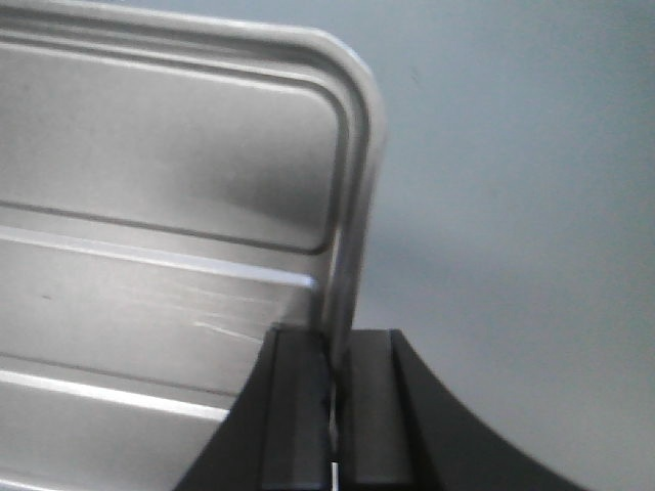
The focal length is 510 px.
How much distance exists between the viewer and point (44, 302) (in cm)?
12.6

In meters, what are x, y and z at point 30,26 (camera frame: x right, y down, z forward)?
(-0.060, -0.041, 0.103)

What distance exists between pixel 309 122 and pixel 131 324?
2.65 inches

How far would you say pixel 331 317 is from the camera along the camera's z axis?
11.2cm

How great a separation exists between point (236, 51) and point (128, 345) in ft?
0.253

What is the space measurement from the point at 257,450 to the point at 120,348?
0.233ft

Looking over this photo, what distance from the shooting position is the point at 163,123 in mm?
109

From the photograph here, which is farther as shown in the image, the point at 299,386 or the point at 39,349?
the point at 39,349

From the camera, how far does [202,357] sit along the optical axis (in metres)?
0.127

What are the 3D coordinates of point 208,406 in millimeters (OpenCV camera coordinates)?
(-31, 47, 132)

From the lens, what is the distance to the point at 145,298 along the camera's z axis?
0.123 meters

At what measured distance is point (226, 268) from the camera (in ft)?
0.391

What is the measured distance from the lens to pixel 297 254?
4.55 inches

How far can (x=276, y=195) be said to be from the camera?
0.364 feet

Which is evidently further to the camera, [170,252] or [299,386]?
[170,252]

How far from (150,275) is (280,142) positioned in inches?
1.81

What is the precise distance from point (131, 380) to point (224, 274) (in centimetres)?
4.0

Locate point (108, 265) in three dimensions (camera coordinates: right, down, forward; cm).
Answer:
(-5.2, 0.9, 12.1)

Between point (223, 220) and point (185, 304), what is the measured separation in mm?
24

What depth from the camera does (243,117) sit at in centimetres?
10.8

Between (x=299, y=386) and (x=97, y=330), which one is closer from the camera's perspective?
(x=299, y=386)
